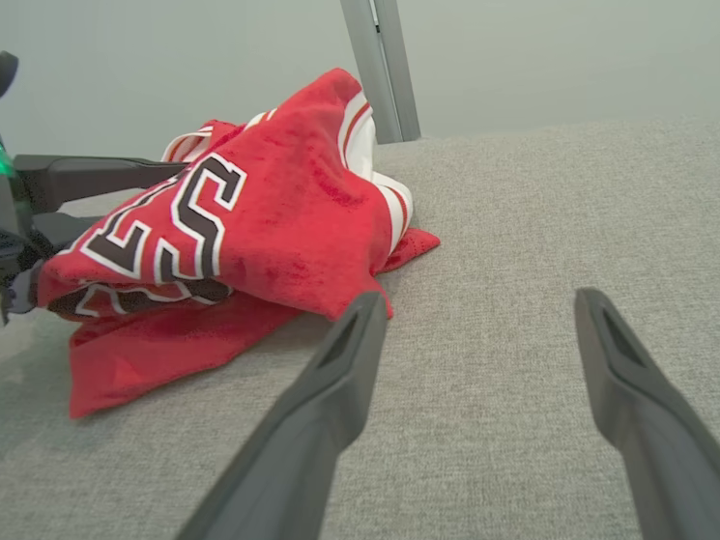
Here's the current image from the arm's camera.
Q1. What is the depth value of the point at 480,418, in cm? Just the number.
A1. 18.4

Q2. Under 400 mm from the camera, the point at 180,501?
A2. Yes

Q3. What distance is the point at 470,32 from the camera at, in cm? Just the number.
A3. 64.6

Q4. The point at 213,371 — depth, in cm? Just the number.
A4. 24.3

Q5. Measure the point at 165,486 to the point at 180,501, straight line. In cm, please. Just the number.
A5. 1.1

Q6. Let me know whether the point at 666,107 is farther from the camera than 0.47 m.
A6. Yes

